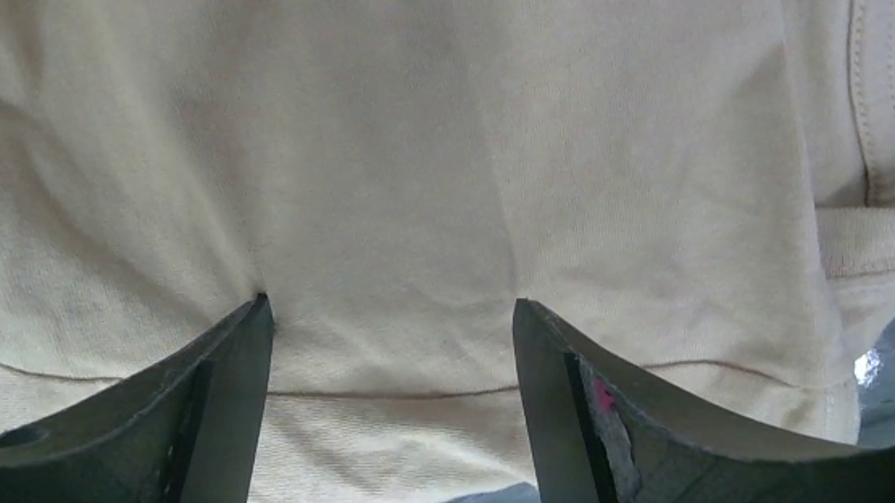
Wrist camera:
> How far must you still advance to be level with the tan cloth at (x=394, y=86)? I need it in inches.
1.2
